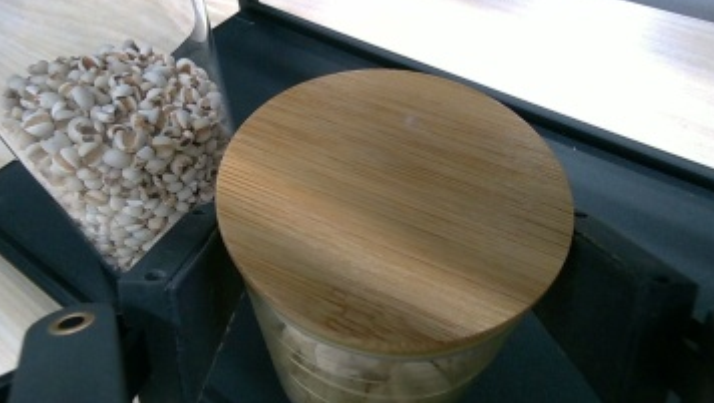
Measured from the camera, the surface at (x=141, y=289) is 7 centimetres away.
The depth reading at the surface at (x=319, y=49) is 31 centimetres.
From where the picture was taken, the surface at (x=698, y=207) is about 23 centimetres away.
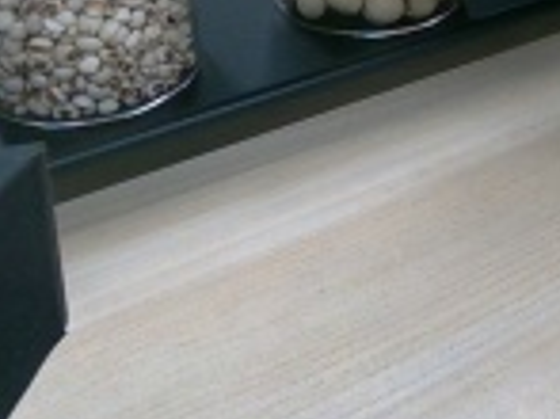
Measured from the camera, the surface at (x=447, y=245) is 22 centimetres away.
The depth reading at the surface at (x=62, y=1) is 22 centimetres.
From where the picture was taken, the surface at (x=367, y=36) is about 29 centimetres away.
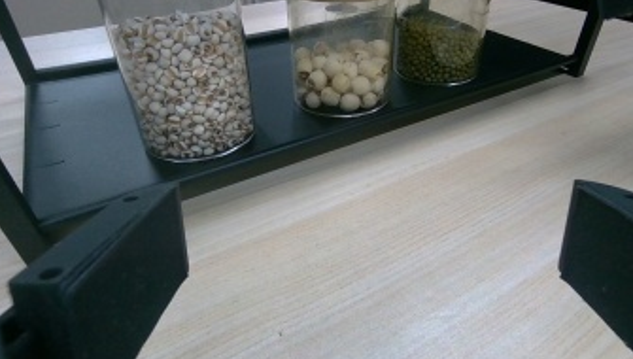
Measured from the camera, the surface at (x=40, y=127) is 29 centimetres away.
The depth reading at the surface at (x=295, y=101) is 31 centimetres.
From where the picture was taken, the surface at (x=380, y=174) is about 25 centimetres away.
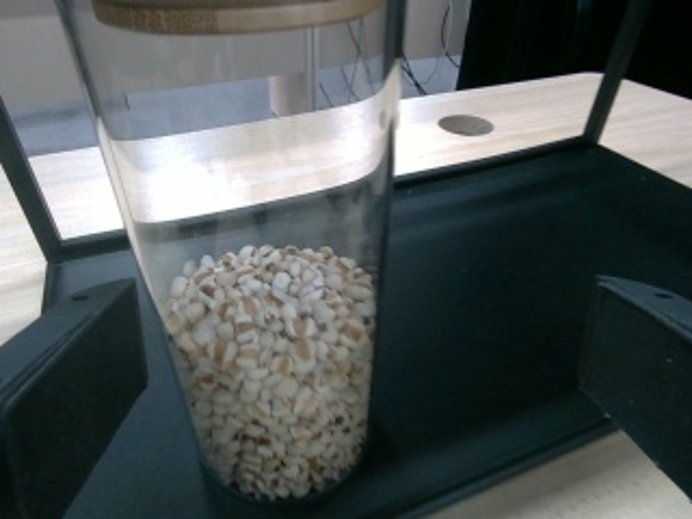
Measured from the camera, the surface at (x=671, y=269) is 28 centimetres away.
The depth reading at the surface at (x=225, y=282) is 11 centimetres.
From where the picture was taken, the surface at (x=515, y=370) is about 21 centimetres away.
